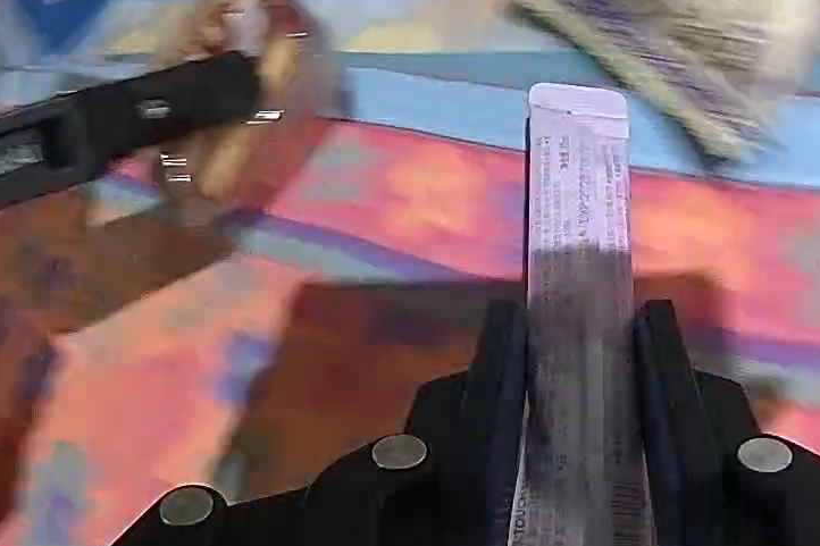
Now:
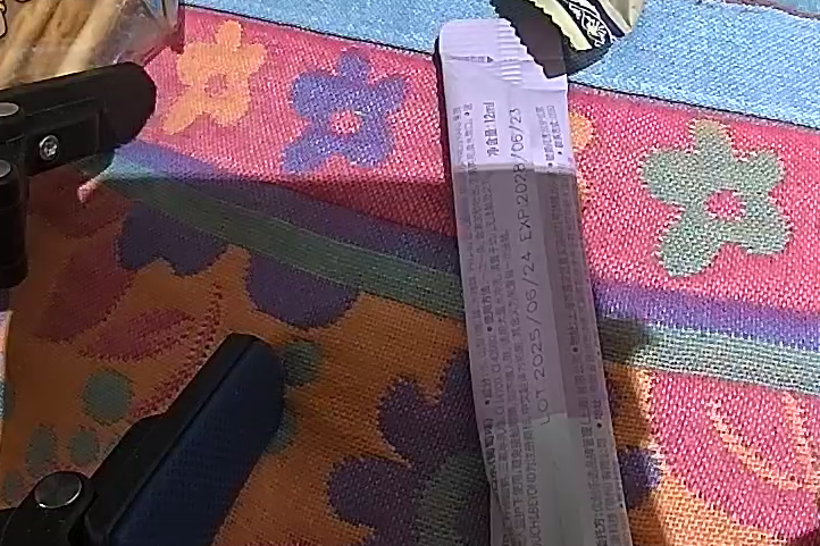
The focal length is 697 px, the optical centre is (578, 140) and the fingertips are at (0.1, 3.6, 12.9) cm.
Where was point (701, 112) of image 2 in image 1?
out of view
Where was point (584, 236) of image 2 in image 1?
[739, 306]
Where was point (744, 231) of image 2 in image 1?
out of view
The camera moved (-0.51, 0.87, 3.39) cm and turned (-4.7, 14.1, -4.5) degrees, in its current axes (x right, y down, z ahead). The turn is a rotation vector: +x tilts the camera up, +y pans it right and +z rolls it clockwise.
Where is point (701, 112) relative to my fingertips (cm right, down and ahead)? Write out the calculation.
Same point in image 1: out of view, so can't triangulate
Estimated depth ≈ 14.2 cm
Right of the camera = (x - centre x) * depth / focal length = (701 - 578) * 14.2 / 697 = 2.5 cm
Down from the camera = (y - centre y) * depth / focal length = (112 - 140) * 14.2 / 697 = -0.6 cm
Offset = (right, down, depth) - fingertips = (2.5, -0.6, 14.2) - (0.1, 3.6, 12.9) = (2.4, -4.2, 1.3) cm
If I closed now, would that point be between the fingertips? no
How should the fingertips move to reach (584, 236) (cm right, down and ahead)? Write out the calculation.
Same point in image 1: (739, 306)
Lens distortion: too large to triangulate
Estimated depth ≈ 12.7 cm
Right of the camera = (x - centre x) * depth / focal length = (584 - 578) * 12.7 / 697 = 0.1 cm
Down from the camera = (y - centre y) * depth / focal length = (236 - 140) * 12.7 / 697 = 1.7 cm
Offset = (right, down, depth) - fingertips = (0.1, 1.7, 12.7) - (0.1, 3.6, 12.9) = (0.0, -1.9, -0.2) cm
If I closed now, would that point be between the fingertips? no
